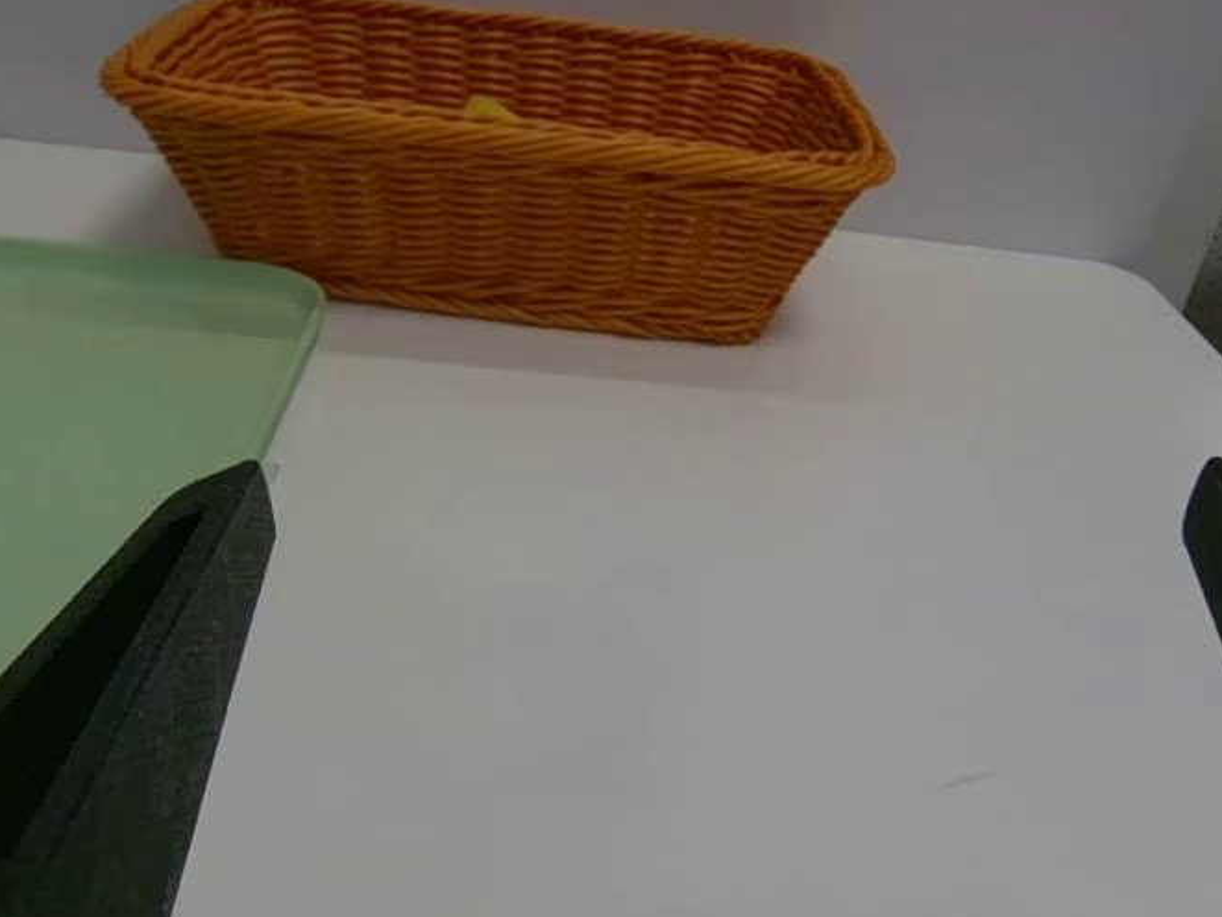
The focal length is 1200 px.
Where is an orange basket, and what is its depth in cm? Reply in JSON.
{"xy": [509, 167], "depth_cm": 42.5}
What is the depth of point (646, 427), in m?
0.428
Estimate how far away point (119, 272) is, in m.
0.467
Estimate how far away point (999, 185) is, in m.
0.620
